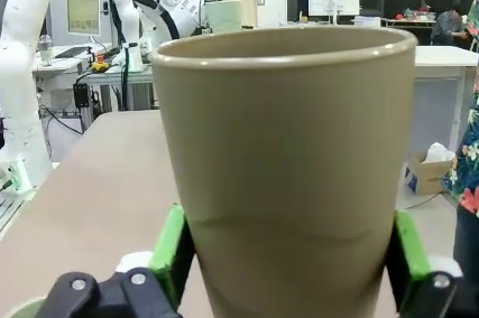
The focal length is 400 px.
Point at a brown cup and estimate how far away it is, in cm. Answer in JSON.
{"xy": [287, 174], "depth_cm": 8.6}
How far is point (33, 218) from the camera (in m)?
0.59
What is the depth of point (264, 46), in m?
0.14
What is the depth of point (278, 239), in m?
0.09
